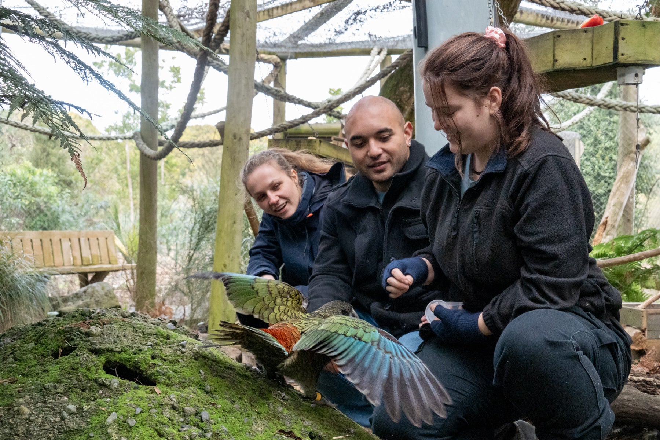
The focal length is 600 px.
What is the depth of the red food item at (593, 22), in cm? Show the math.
Endpoints: (579, 26), (604, 21)
Physical span ≈ 11.9 cm
Span in the image = √((604 − 579)² + (26 − 21)²) = 25 px
Distance from the camera = focal length × physical span / span in the image = 600 × 11.9 / 25 = 285.6 cm
